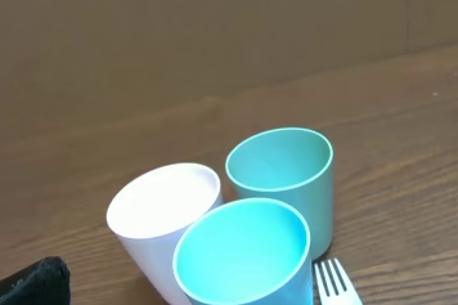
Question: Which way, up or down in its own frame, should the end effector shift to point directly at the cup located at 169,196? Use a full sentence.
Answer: In the end effector's frame, the vertical direction toward the cup located at 169,196 is down.

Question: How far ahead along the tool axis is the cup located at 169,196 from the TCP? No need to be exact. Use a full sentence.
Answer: The fingertips would draw even with the cup located at 169,196 after a forward move of 0.18 metres.

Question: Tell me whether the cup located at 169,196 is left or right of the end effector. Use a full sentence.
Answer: The cup located at 169,196 is positioned to the gripper's left.

